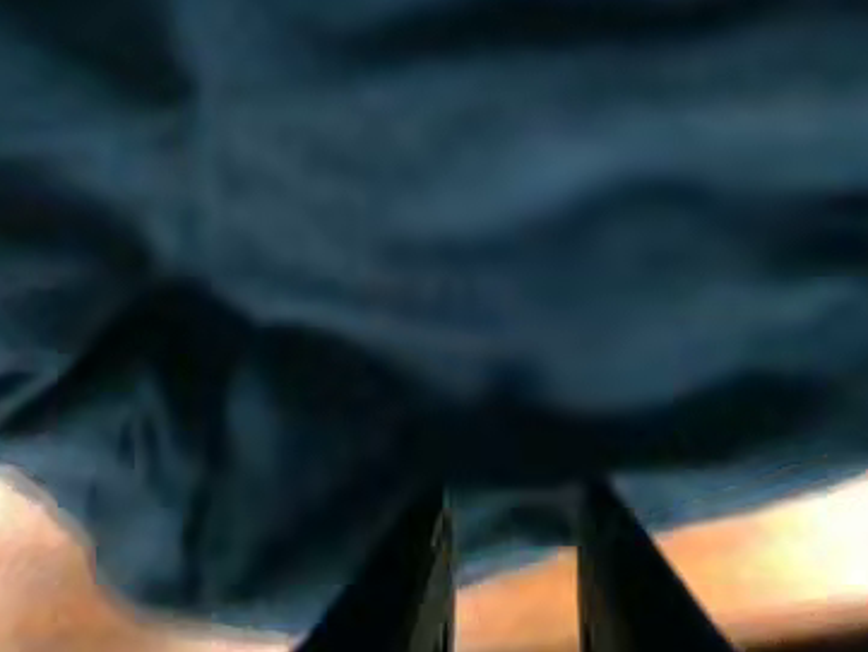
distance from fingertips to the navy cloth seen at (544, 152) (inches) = 2.2
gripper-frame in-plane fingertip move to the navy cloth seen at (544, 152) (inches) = 0.2 to the right, then 1.3 up
